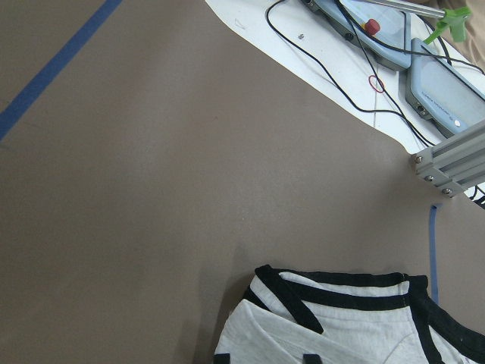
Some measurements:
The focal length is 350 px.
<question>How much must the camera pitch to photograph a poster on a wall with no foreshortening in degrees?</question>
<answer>51</answer>
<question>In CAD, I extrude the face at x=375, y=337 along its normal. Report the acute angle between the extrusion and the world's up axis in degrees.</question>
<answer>4</answer>
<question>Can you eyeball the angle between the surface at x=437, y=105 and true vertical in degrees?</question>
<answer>88</answer>
